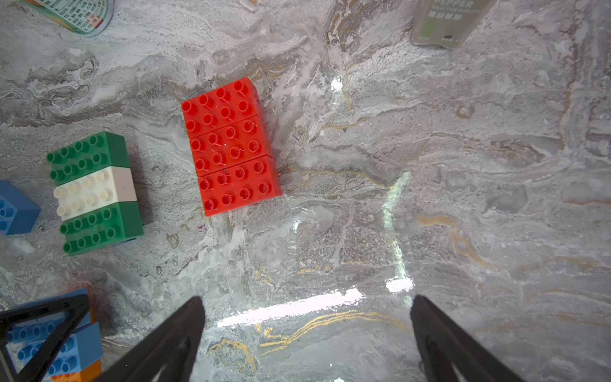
fingertips to the bottle at x=83, y=16, forward component along the gripper's axis only in cm? Tell me briefly.
21.6 cm.
Quick one: lateral offset from the jaws to the bottle at x=83, y=16 in cm? Tell me briefly.
Best guess: 24.0 cm left.
